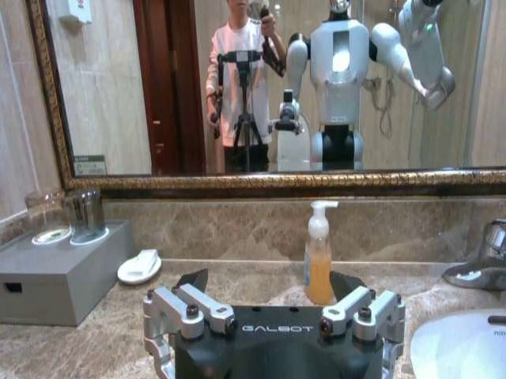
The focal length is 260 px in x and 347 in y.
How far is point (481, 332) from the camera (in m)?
0.50
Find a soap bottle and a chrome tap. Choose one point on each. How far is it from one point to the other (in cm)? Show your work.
Soap bottle: at (319, 252), depth ≈ 50.7 cm
Chrome tap: at (484, 272), depth ≈ 51.1 cm
Gap in the image plane ≈ 33.3 cm
Depth gap = 51.1 − 50.7 = 0.4 cm
Total distance = √(gap in the image plane² + depth gap²) = √(33.3² + 0.4²) = 33.3 cm
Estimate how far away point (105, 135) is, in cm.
94.8
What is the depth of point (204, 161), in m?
2.01
